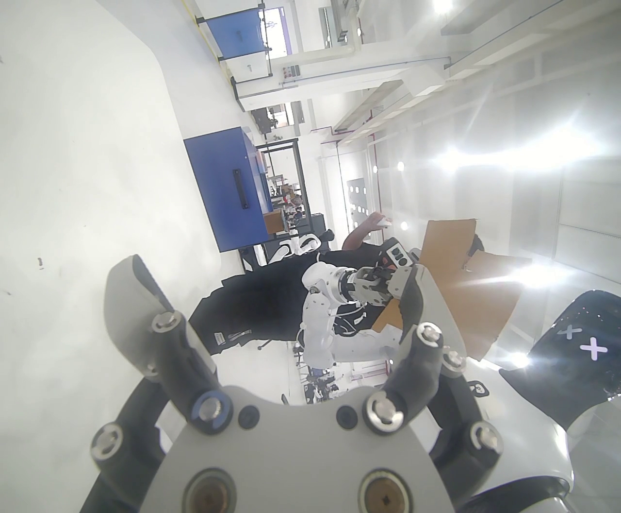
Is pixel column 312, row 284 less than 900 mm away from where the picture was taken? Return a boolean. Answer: True
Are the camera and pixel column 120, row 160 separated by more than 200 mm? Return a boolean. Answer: True
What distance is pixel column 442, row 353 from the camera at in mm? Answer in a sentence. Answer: In camera coordinates, pixel column 442, row 353 has a depth of 78 mm.
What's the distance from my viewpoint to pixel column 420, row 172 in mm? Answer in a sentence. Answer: The camera depth at pixel column 420, row 172 is 6064 mm.
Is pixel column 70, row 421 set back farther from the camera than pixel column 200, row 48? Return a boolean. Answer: False
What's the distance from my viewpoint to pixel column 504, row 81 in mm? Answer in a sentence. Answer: As far as I can tell, pixel column 504, row 81 is 4051 mm from the camera.
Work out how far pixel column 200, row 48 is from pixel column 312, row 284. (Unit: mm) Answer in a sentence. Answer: The actual distance between pixel column 200, row 48 and pixel column 312, row 284 is close to 4996 mm.
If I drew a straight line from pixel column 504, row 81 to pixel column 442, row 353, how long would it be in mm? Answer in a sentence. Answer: The direct distance between pixel column 504, row 81 and pixel column 442, row 353 works out to 6485 mm.
